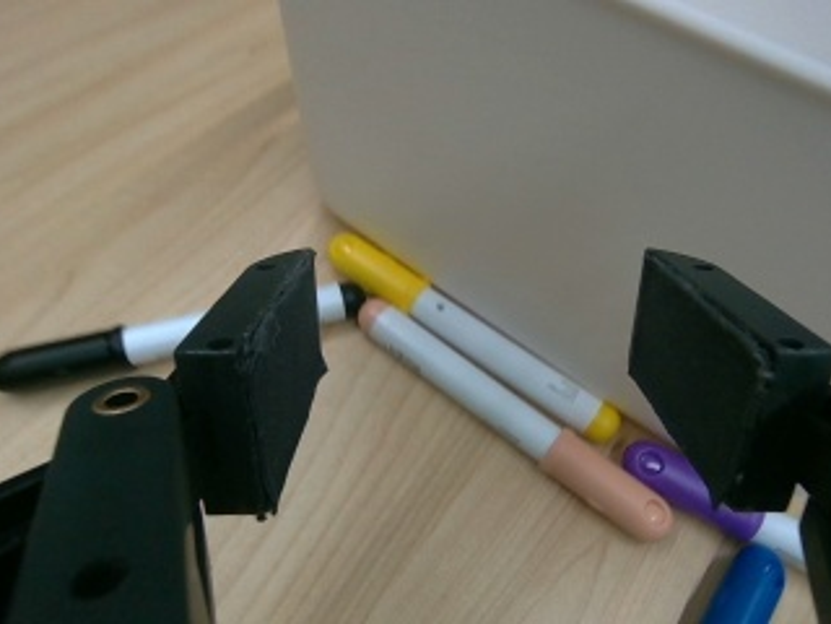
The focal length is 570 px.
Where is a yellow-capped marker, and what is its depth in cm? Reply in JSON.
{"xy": [372, 269], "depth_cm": 22.9}
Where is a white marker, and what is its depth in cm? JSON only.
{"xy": [637, 510], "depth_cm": 18.6}
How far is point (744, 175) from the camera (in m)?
0.114
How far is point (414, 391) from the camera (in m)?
0.218
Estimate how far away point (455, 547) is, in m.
0.190
